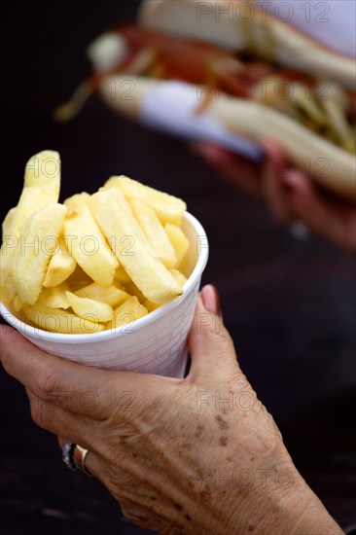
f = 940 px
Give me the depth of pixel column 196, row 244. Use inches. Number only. 18.7
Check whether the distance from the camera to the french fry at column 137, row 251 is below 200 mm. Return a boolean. False
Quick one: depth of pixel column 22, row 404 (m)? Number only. 0.604
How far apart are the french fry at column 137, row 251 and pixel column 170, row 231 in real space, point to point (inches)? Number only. 1.3
